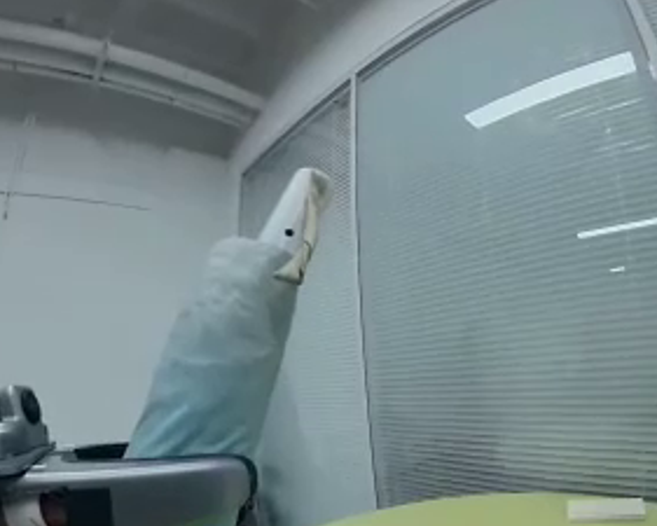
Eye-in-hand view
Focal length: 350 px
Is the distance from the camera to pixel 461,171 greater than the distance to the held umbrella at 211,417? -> yes
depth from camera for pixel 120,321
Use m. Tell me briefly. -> About 2.04m.
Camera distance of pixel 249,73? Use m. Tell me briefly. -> 2.80m, roughly.
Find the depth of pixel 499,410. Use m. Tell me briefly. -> Close to 0.81m.
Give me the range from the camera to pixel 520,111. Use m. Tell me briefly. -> Looks like 0.94m.
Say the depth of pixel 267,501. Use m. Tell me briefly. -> 1.80m from the camera.
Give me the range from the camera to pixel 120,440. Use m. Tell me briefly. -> 1.83m from the camera.
